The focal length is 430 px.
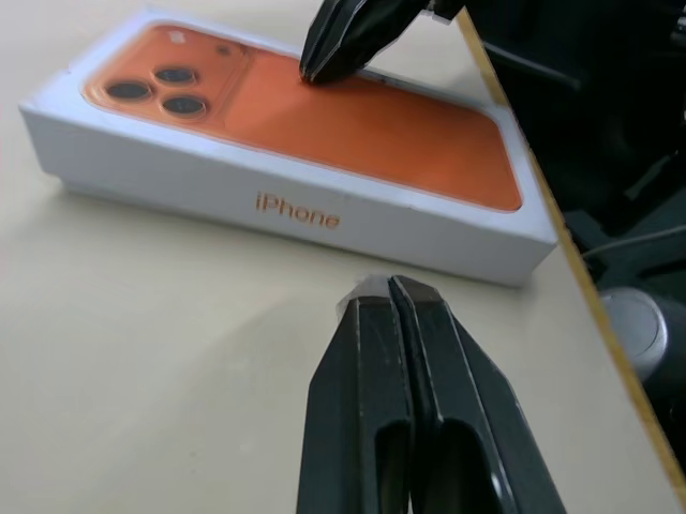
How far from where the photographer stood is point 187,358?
113 millimetres

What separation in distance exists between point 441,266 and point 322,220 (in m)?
0.045

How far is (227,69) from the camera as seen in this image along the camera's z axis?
0.157m

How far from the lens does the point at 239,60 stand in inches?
6.44

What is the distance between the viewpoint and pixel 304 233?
5.58 inches

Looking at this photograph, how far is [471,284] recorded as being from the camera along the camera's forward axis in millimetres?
153

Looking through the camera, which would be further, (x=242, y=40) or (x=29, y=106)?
(x=242, y=40)

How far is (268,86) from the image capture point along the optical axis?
156 millimetres

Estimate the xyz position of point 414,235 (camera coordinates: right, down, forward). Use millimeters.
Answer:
(23, -8, 139)

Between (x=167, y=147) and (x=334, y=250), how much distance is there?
6.1 centimetres

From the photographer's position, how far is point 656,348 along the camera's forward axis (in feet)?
0.932

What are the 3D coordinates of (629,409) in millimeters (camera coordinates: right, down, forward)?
(93, 49, 136)

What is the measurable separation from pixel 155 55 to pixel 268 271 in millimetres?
91

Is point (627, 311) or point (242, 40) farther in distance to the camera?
point (627, 311)

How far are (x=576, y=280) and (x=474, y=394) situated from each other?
129mm

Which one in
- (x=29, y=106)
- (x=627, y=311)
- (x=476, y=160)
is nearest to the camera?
(x=29, y=106)

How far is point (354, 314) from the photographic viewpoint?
2.92 inches
